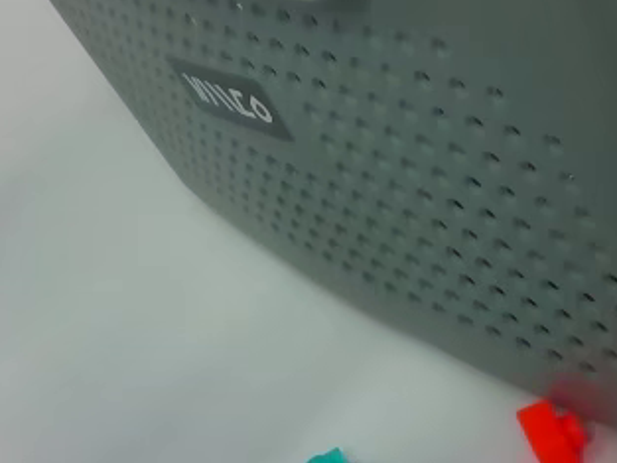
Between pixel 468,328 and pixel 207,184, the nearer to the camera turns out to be pixel 468,328.
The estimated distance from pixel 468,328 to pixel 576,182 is 101 mm.
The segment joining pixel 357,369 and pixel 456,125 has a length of 157 mm.
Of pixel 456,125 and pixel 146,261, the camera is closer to pixel 456,125.
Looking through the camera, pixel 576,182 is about 237 mm away.
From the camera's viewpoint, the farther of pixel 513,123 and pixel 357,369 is pixel 357,369.
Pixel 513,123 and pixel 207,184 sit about 223 mm from each other.
